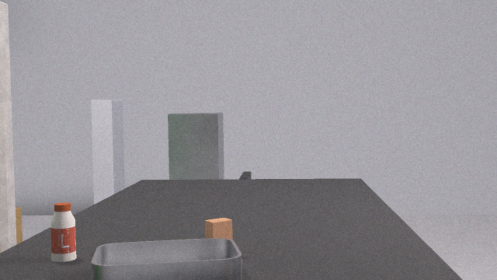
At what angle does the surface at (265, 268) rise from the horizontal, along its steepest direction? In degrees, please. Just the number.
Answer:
0
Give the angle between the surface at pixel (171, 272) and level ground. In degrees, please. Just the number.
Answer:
90
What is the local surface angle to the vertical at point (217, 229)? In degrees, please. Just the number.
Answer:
0
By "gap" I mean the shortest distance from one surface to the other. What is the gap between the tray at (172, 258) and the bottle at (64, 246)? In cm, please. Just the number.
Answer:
10.5
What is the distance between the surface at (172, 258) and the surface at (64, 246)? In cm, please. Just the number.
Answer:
21.0
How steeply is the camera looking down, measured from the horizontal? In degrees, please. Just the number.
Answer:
3
